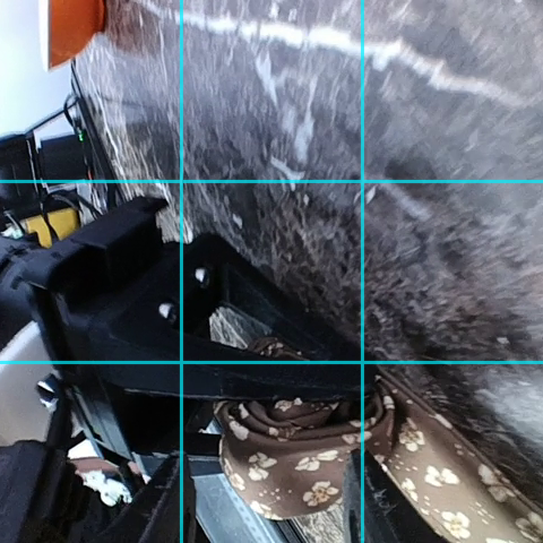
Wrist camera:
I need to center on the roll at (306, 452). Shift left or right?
Right
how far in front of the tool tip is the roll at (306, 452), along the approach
~0.3 inches
